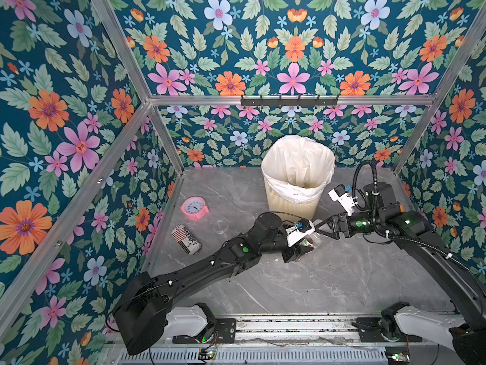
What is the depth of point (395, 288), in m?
0.845
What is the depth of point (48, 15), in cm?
56.4
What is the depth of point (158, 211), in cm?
106.6
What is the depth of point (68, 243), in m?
0.625
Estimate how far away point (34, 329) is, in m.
0.529
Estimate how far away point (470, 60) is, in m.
0.805
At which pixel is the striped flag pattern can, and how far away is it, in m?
(183, 235), 0.936 m
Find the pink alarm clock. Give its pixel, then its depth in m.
(193, 208), 1.032 m
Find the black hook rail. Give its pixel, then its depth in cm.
(260, 101), 93.7 cm
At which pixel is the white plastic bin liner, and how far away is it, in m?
(294, 168), 0.972 m
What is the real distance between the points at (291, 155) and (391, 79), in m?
0.490
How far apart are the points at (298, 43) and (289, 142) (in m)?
0.344
